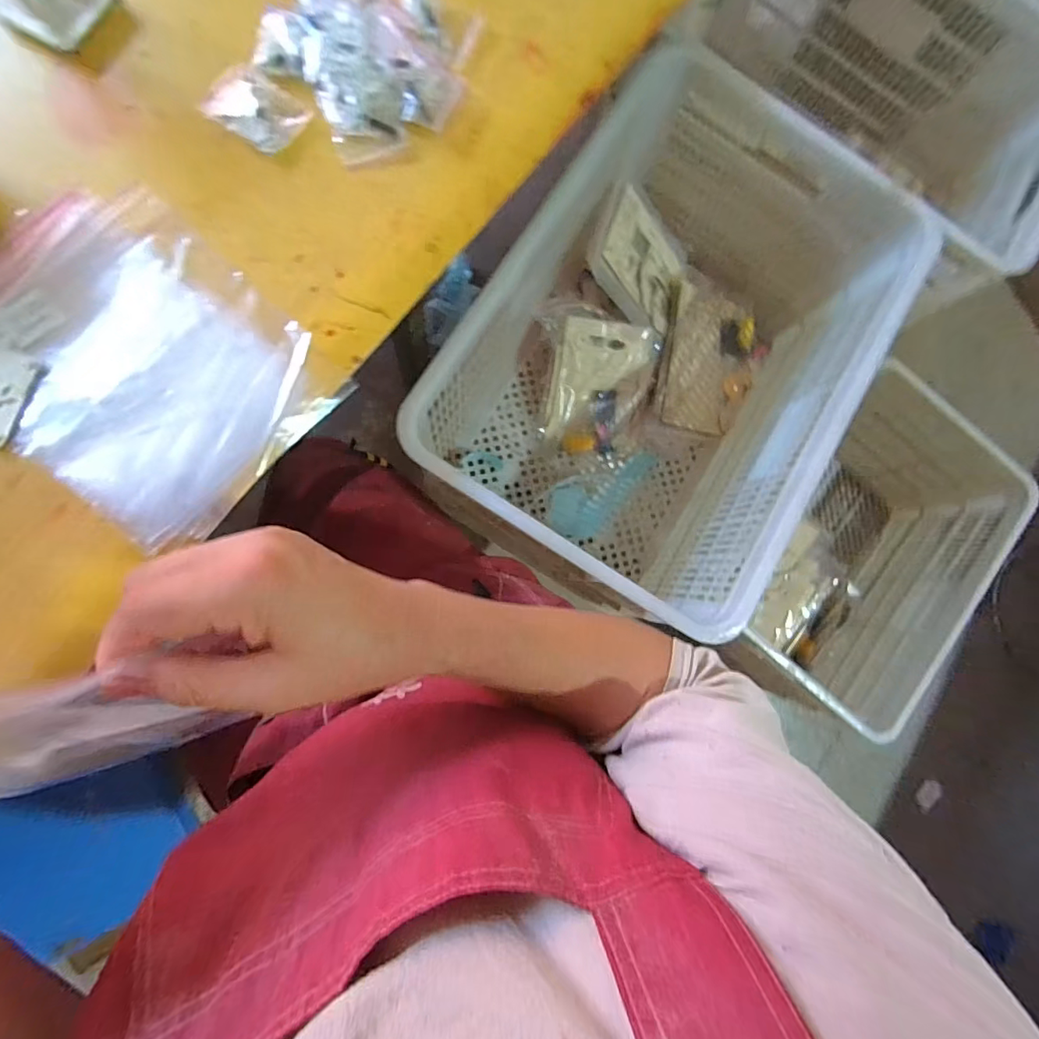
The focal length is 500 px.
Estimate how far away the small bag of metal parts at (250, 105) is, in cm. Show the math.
Edge pixels: (216, 82), (297, 138)
Real size ≈ 8.3 cm
Size in pixels = √((297 - 216)² + (138 - 82)²) = 98 px
Distance from the camera = focal length · real size / size in pixels = 500 · 8.3 / 98 = 42.3 cm
